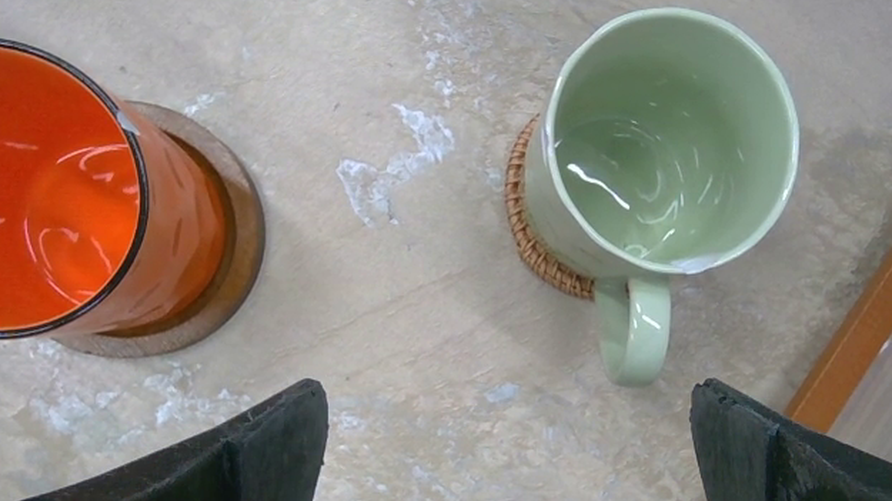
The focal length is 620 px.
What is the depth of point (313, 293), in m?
0.28
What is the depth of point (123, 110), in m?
0.19
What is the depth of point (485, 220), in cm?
29.1
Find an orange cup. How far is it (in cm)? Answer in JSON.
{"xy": [64, 224], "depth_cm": 25.4}
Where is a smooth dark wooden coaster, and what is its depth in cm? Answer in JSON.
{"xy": [164, 336], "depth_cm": 26.5}
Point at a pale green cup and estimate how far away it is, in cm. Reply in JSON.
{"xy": [661, 160], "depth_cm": 28.6}
